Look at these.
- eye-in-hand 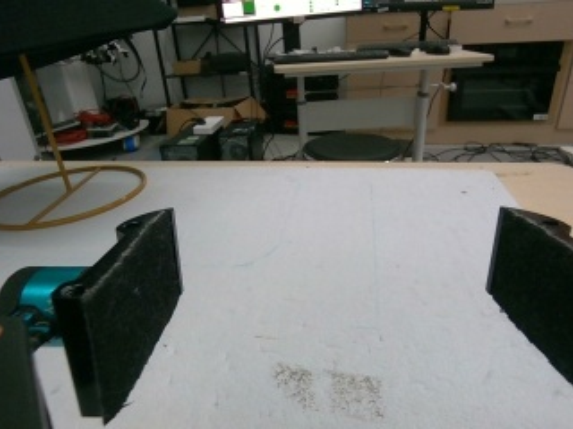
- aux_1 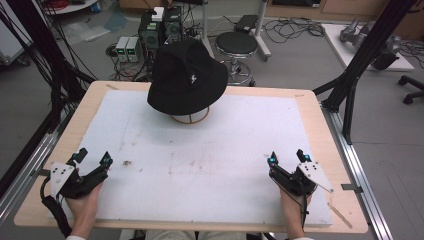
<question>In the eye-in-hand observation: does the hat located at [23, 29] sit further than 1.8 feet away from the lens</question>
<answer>no</answer>
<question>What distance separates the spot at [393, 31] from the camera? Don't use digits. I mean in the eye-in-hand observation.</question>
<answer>eight feet</answer>
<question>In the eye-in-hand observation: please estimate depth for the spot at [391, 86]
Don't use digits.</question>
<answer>eight feet</answer>
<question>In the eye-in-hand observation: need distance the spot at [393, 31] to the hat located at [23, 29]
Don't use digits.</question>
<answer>eight feet</answer>
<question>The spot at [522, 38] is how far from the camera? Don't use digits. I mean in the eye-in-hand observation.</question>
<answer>seven feet</answer>
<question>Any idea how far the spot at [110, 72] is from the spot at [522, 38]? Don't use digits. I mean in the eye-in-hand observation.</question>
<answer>ten feet</answer>
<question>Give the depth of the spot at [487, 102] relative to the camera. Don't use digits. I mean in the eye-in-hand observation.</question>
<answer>eight feet</answer>
